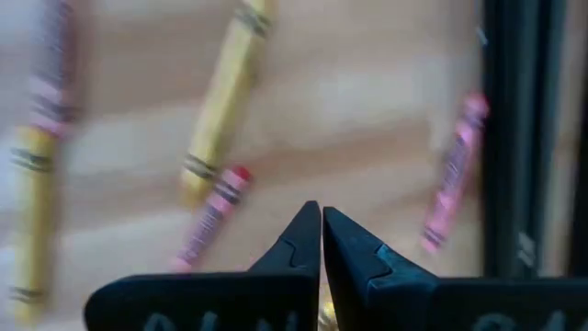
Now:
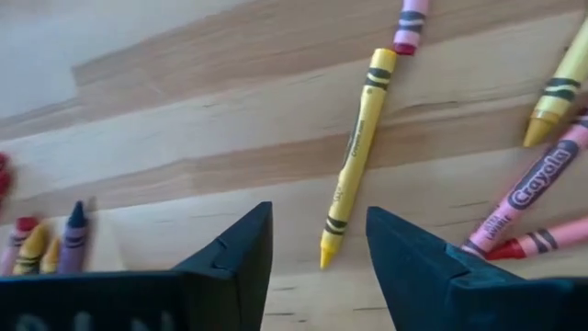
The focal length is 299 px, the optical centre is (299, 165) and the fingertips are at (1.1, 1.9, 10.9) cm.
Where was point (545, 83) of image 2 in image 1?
[185, 156]
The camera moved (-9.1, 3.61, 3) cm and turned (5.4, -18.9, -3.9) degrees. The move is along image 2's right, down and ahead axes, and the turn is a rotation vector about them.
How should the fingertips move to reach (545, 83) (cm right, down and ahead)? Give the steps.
Same point in image 1: (185, 156)
Lens distortion: small
Without the rotation = (185, 156) rotated by (-5.4, 18.9, 3.9) degrees = (289, 180)
Disparity in x = 289 - 545 = -256 px
Pixels from centre = 289 - 299 = -10 px
Depth = (focal length * move right - pixels from centre * move ahead) / disparity = (299 * (-9.1) - (-10) * 3) / (-256) = (-2720.9 - (-30)) / (-256) = -2690.9 / (-256) = 10.5 cm
Right of the camera ≈ 8.8 cm
Down from the camera ≈ -2.9 cm
From the fingertips = (right, down, depth) - fingertips = (8.8, -2.9, 10.5) - (1.1, 1.9, 10.9) = (7.7, -4.8, -0.4) cm
Between the fingers? no
